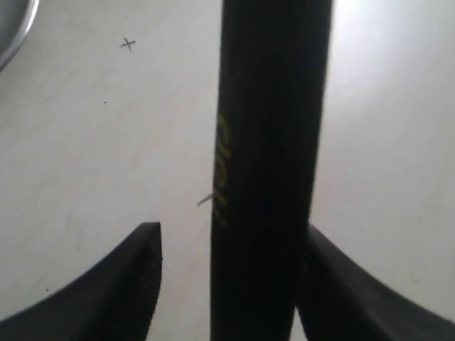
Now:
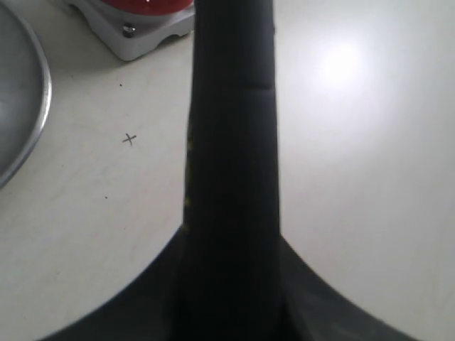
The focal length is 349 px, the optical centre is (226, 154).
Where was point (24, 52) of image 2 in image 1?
out of view
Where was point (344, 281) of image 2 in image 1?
[349, 202]
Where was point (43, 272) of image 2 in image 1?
[40, 173]
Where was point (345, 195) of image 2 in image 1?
[354, 118]
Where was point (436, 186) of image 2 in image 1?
[447, 116]
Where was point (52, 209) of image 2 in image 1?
[47, 110]
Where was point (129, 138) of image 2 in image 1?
[127, 43]
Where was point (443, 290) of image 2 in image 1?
[446, 216]
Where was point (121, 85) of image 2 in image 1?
out of view
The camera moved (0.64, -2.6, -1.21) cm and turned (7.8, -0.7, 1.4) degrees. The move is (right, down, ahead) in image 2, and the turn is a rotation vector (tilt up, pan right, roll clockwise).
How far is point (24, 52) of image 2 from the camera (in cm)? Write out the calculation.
Match in image 1: out of view, so can't triangulate
Estimated depth ~ 22.1 cm
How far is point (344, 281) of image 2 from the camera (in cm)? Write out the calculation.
Match in image 1: (349, 202)
Lens distortion: small
Corrected for the turn = (349, 202) rotated by (-7.8, 0.7, -1.4) degrees = (359, 249)
Parallax in y = 249 - 281 = -32 px
Pixels from centre = 249 - 154 = 95 px
Depth = (focal length * move down - pixels from centre * move ahead) / parallax = (349 * (-2.6) - 95 * (-1.21)) / (-32) = (-907.4 - (-114.95)) / (-32) = -792.45 / (-32) = 24.8 cm
